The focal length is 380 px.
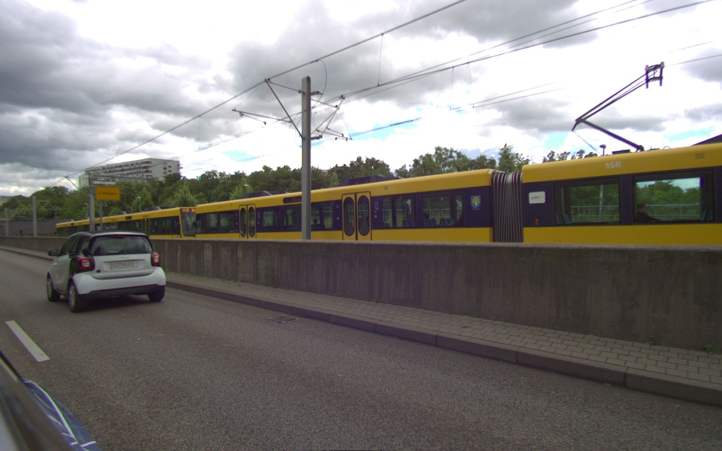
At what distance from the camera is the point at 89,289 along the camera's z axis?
6525 millimetres

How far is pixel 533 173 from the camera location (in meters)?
10.5

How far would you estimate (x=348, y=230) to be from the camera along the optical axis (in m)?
14.5

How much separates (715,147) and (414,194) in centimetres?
733

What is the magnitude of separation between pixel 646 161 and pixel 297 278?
27.7ft

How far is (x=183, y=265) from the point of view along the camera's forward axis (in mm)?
7460

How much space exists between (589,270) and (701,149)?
633 cm

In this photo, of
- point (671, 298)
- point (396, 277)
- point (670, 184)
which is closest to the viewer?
point (671, 298)

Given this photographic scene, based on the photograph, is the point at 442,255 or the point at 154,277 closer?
the point at 442,255

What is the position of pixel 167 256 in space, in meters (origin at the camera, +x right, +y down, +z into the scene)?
(-3.55, 0.60, 7.09)

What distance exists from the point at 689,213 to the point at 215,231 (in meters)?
20.1

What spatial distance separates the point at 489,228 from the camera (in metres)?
11.0

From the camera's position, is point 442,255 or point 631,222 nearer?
point 442,255

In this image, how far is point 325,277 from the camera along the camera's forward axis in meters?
7.49

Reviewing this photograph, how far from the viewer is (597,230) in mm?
9331

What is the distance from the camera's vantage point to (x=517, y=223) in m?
10.5

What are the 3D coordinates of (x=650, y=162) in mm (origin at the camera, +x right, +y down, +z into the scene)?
(6822, -1396, 8667)

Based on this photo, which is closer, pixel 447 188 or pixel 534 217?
pixel 534 217

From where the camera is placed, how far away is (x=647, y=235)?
8720 mm

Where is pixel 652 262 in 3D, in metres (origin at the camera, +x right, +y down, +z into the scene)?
(3.26, 0.41, 4.12)

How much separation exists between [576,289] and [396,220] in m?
11.4

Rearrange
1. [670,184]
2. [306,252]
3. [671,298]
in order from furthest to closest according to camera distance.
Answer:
[670,184] > [306,252] > [671,298]

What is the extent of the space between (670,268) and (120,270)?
25.7 ft
